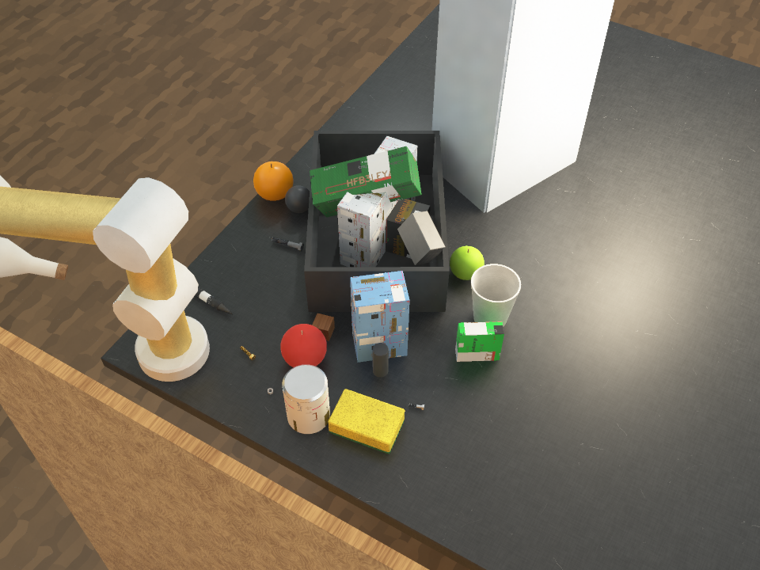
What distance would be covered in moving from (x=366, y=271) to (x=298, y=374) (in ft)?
0.790

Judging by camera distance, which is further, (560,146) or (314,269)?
(560,146)

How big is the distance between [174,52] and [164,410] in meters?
1.780

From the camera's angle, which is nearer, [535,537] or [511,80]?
[535,537]

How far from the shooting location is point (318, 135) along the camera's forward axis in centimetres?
177.4

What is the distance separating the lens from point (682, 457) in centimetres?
143.8

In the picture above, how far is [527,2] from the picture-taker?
1.431m

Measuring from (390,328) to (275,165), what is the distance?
490mm

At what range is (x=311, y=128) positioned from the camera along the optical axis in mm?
3368

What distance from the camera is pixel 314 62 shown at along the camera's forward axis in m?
3.636

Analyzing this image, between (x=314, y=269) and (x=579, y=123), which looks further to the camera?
(x=579, y=123)

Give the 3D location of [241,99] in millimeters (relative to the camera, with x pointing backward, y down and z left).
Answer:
(-3481, -752, 563)

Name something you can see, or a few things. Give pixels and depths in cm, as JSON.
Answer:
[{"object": "cylinder", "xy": [380, 359], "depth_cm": 149.4}, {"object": "ball", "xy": [298, 199], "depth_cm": 175.2}]

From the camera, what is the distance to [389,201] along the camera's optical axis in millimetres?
1636

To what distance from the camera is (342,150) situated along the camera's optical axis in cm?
180.6

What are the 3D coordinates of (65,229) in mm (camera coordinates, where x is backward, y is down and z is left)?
(-1297, -83, 475)

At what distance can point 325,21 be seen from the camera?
3821 millimetres

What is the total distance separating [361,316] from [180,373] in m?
0.343
